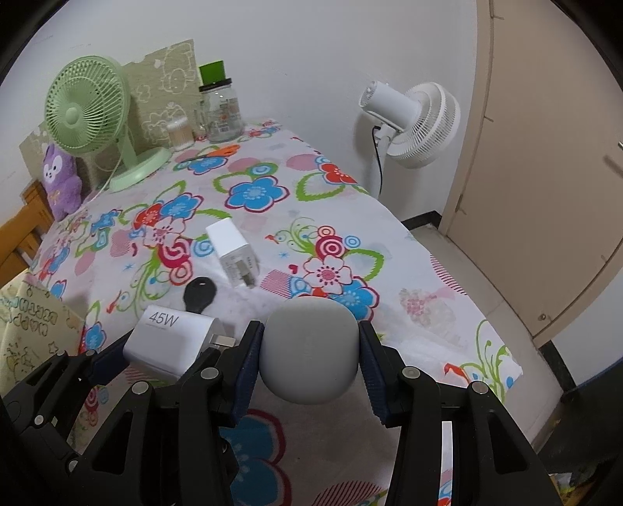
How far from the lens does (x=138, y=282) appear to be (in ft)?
0.68

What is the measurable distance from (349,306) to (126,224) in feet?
1.09

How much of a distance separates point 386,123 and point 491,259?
872 millimetres

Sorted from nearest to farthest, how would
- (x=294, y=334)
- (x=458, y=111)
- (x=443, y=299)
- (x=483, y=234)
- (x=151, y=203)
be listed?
(x=294, y=334) < (x=443, y=299) < (x=151, y=203) < (x=458, y=111) < (x=483, y=234)

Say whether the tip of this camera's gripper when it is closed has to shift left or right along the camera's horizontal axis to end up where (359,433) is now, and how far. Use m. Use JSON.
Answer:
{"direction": "right", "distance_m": 0.029}

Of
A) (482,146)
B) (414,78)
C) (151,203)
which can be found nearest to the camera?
(151,203)

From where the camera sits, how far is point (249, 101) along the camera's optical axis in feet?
1.67

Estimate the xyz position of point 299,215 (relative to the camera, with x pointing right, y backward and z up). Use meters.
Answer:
(-0.011, -0.251, 0.055)

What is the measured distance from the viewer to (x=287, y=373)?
0.10m

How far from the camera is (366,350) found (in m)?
0.09

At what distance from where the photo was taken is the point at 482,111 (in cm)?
64.7

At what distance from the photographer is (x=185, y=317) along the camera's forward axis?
0.423 feet

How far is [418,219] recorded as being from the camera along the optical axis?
46.86 inches

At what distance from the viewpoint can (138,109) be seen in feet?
1.26

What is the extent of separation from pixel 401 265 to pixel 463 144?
1064 mm

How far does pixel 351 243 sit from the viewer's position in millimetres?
219

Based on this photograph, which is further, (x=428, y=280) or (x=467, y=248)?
(x=467, y=248)

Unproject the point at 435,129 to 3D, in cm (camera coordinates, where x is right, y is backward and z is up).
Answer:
(30.2, -44.9, 33.0)

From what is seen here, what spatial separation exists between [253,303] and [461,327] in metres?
0.17

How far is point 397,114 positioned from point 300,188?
44.4 centimetres

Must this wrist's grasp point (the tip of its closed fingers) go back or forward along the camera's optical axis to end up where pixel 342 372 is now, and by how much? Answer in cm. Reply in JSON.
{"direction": "back", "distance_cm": 3.4}

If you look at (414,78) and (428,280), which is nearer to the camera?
(428,280)

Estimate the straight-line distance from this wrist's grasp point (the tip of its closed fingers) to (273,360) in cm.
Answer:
3.5

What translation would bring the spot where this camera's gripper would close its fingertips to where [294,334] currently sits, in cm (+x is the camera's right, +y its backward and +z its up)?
(-0.8, 2.5, 0.6)

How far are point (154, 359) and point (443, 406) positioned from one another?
0.464ft

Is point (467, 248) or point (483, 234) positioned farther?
point (467, 248)

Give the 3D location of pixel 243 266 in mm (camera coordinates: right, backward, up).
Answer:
(-52, -185, 1)
